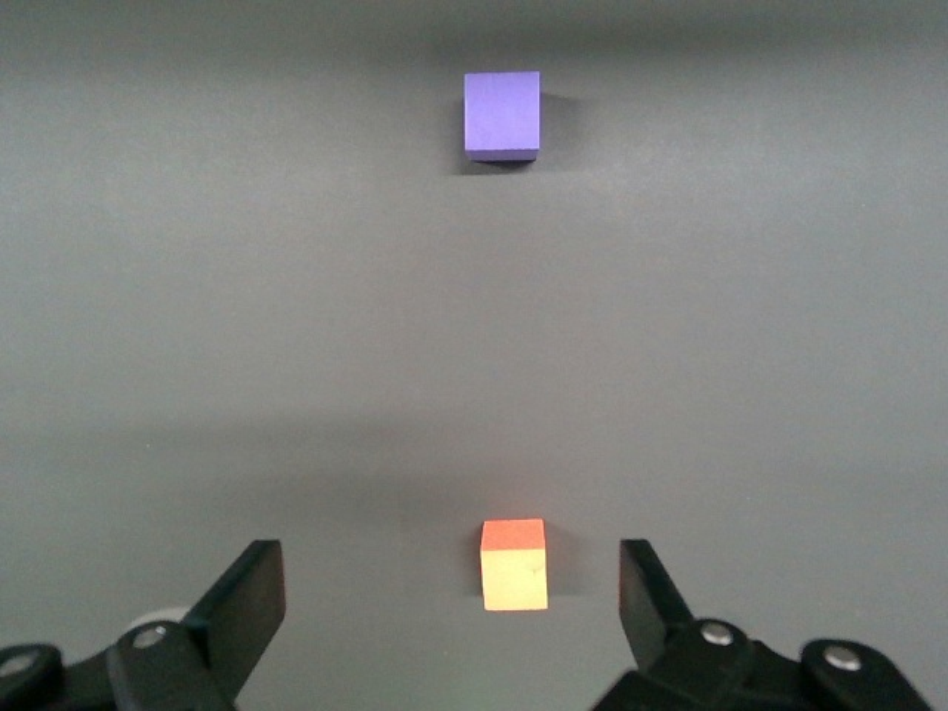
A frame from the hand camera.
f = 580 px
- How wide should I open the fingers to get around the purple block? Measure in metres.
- 0.060 meters
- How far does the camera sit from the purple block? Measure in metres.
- 0.461 meters
